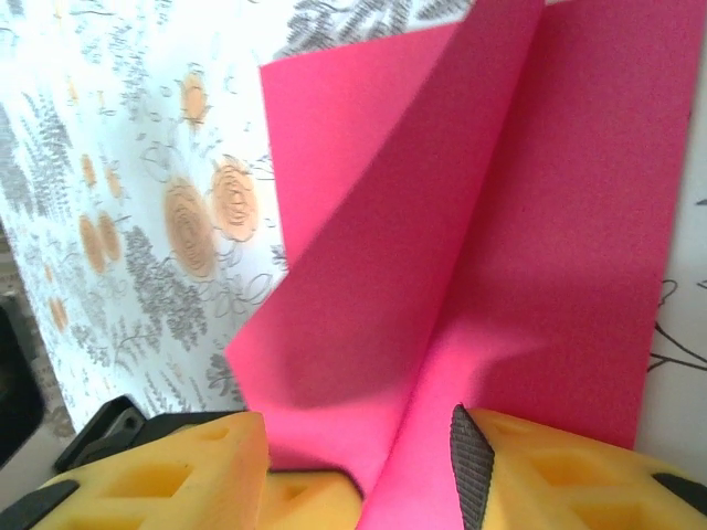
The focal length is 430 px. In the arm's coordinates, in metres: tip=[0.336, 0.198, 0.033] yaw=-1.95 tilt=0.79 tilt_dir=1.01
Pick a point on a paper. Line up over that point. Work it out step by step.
Paper: at (541, 337)
Going straight down, the gripper lands at: (403, 399)
Gap right in the image: about 0.028 m
Gap up in the image: about 0.024 m
Image right, in the arm's axes = (cos(yaw), sin(yaw)) = (cos(-1.95), sin(-1.95)) = (-0.370, -0.929)
Image up, in the arm's axes = (-sin(yaw), cos(yaw)) = (0.929, -0.370)
Move = gap right * image right + gap up * image up = 0.028 * (-0.370, -0.929) + 0.024 * (0.929, -0.370) = (0.012, -0.035) m
Goal = tip + move = (0.336, 0.198) + (0.012, -0.035) = (0.348, 0.163) m
Length of the move = sqrt(0.012^2 + (-0.035)^2) = 0.037 m
Already lined up (within 0.02 m)? 0.037 >= 0.02, so no
